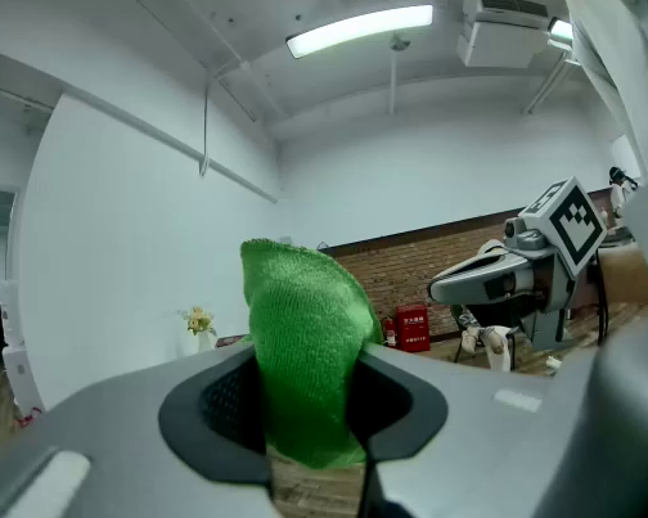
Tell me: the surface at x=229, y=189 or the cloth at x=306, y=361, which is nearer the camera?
the cloth at x=306, y=361

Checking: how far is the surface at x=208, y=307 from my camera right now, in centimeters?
110.7 cm

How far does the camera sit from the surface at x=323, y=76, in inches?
63.6 in

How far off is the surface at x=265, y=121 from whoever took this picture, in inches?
81.2 in

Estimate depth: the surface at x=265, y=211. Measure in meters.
2.058 m

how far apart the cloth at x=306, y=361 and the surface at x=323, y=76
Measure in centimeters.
253.7 cm

